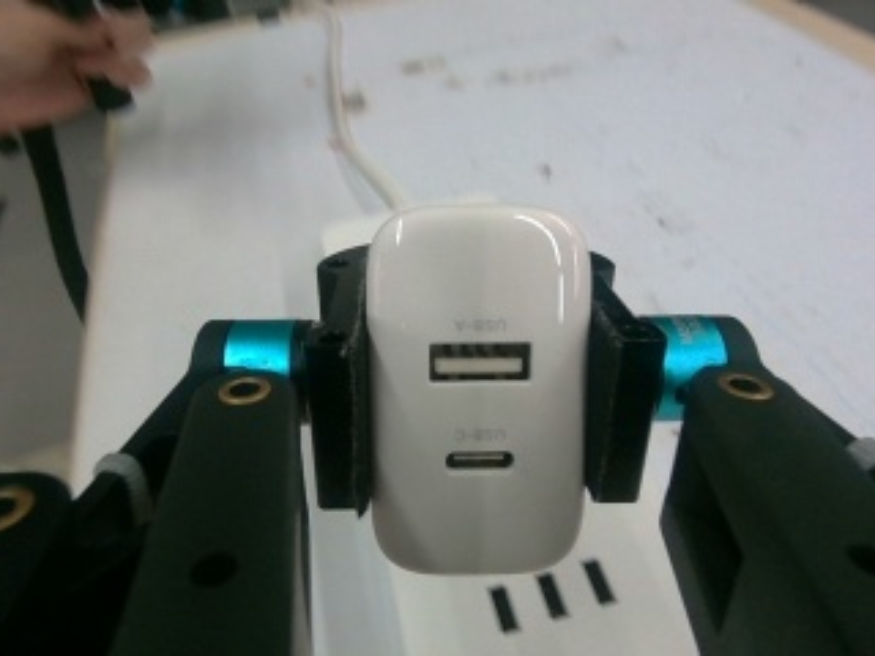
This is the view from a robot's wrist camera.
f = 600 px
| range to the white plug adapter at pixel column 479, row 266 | 9.3 centimetres |
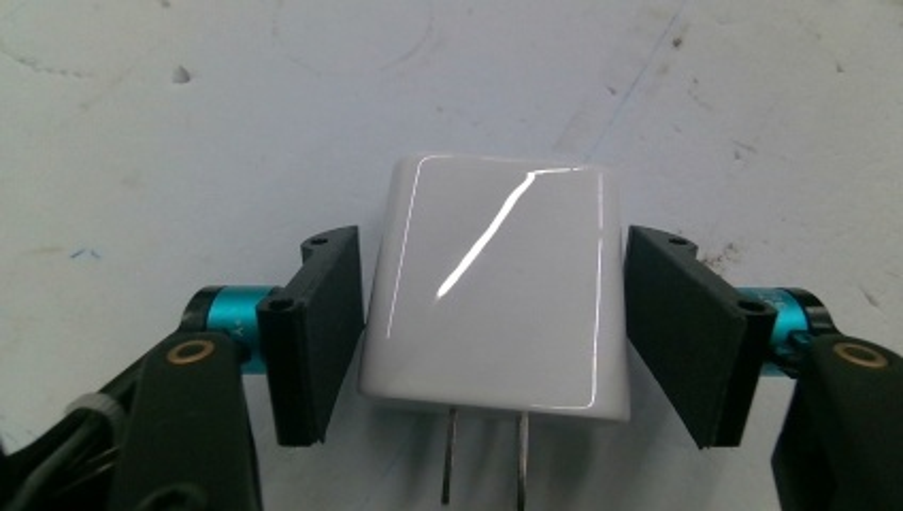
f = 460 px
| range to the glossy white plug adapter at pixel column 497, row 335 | 7.4 centimetres |
